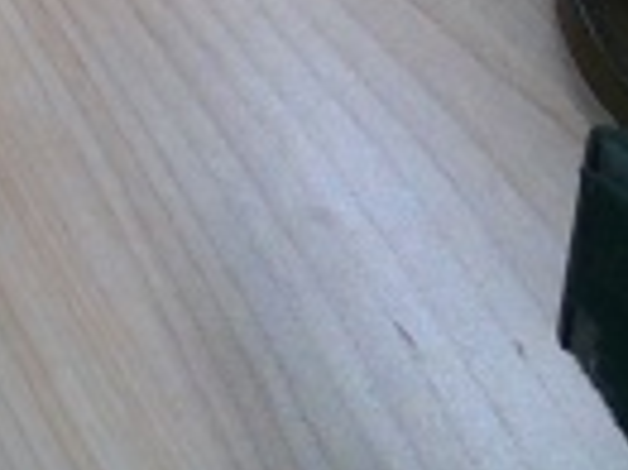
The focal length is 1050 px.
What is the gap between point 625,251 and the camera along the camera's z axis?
9.4 centimetres

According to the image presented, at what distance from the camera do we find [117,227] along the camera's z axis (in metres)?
0.18

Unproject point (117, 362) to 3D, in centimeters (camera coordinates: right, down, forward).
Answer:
(-3.3, 2.1, 17.2)

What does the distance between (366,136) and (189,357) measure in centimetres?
5.1

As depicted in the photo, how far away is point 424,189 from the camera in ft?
0.61

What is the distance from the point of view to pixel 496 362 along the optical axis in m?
0.17

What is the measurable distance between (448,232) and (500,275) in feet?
0.04

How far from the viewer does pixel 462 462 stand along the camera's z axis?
0.17 m

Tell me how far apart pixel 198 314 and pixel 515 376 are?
5.0cm

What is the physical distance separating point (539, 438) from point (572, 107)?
2.37 inches

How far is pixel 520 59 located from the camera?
0.650 feet

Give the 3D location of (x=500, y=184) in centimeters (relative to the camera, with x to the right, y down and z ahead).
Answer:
(3.1, -0.9, 18.7)

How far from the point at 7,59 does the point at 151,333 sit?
0.07 m

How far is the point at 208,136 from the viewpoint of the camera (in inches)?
7.52

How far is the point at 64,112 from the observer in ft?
0.64

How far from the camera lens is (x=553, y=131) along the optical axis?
19.1 centimetres

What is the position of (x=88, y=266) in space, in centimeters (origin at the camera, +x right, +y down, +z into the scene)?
(-3.9, 0.5, 17.9)
